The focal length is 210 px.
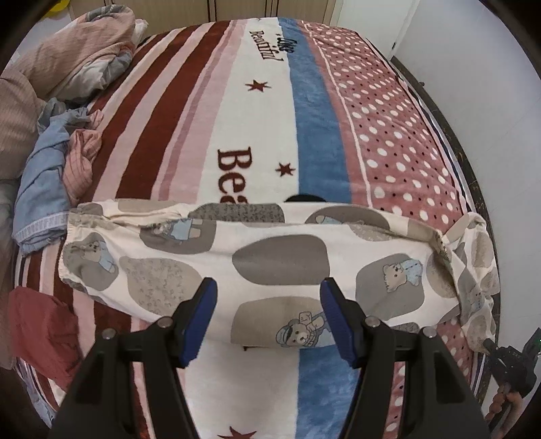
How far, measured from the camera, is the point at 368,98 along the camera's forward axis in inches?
14.83

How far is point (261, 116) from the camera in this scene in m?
0.325

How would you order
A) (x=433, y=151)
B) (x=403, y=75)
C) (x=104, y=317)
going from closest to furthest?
(x=104, y=317) < (x=433, y=151) < (x=403, y=75)

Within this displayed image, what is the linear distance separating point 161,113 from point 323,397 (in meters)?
0.544

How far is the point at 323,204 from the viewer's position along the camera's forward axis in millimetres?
254

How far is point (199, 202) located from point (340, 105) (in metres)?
0.333

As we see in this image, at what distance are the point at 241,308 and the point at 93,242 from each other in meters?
0.217

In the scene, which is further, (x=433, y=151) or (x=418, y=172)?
(x=433, y=151)

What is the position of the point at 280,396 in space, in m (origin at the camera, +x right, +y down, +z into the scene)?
(0.014, 0.205, 0.188)

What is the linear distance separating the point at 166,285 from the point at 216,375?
0.405ft

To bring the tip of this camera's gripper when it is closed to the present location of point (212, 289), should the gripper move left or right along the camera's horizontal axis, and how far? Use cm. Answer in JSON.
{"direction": "left", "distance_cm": 3.2}

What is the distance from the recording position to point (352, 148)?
31.3cm

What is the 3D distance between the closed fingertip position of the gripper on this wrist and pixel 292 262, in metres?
0.102

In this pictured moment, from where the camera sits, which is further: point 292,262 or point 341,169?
point 341,169

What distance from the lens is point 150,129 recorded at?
313 millimetres

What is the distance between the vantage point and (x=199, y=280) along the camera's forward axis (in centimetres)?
21.7

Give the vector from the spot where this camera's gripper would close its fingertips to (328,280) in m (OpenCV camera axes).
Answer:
(0.033, -0.005, -0.020)

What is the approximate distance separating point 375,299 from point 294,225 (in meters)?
0.132

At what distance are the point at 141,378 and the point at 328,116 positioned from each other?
0.515 m

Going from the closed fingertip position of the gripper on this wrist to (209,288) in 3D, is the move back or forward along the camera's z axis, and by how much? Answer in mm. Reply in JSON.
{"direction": "back", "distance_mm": 24}

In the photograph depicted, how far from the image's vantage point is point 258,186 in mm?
280

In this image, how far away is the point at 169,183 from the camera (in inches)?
10.83

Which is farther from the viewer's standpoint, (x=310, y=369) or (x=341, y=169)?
(x=341, y=169)

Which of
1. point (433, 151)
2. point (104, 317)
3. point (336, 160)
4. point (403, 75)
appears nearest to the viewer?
point (104, 317)

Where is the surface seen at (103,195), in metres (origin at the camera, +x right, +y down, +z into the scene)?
(-0.281, -0.055, 0.266)

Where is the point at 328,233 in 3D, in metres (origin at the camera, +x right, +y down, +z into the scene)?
(0.072, 0.007, 0.245)

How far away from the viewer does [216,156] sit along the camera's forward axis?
0.294 metres
